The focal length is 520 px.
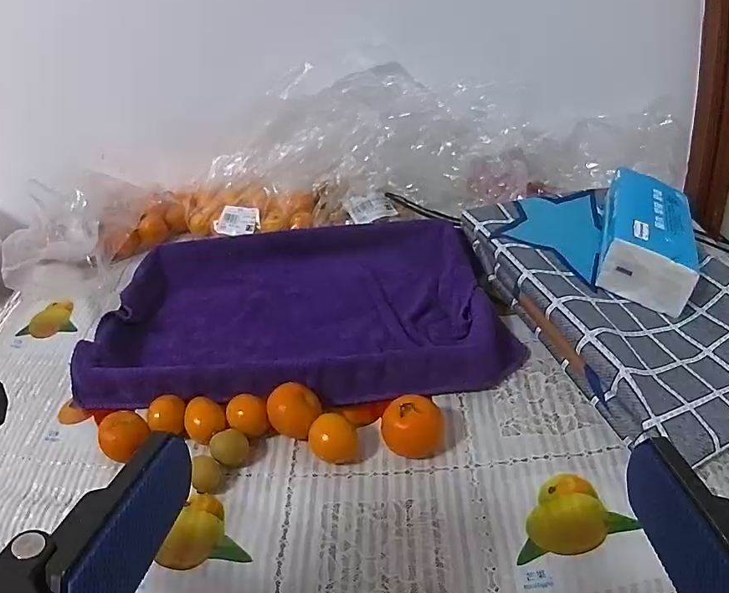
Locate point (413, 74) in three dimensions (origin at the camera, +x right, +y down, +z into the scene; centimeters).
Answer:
(5.7, -27.8, 60.5)

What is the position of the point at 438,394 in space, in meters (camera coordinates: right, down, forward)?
(0.055, 0.073, 0.378)

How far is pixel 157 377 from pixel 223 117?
1.302 ft

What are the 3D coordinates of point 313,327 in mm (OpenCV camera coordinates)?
(-45, 28, 455)

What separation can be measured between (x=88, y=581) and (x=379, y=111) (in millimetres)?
609

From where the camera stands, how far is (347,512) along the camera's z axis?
30.8cm

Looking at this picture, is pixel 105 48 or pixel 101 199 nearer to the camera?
pixel 101 199

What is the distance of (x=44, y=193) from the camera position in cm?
48.0

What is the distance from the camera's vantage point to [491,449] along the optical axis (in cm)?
33.5

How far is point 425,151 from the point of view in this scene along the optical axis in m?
0.610

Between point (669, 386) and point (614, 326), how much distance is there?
0.067 metres

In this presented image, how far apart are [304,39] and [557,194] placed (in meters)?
0.361

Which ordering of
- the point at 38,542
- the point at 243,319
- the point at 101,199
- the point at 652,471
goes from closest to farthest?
the point at 38,542
the point at 652,471
the point at 243,319
the point at 101,199

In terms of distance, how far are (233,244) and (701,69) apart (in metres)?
0.660

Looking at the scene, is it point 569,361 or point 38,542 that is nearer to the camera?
point 38,542

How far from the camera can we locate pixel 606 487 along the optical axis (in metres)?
0.295

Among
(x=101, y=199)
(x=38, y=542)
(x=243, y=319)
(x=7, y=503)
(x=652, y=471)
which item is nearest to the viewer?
(x=38, y=542)

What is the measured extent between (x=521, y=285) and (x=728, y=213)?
45.2 cm

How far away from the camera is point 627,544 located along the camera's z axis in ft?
0.833

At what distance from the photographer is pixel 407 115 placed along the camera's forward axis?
1.982 ft

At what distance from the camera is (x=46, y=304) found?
1.750 ft

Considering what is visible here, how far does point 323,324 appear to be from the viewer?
0.458 metres

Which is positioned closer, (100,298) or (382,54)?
(100,298)
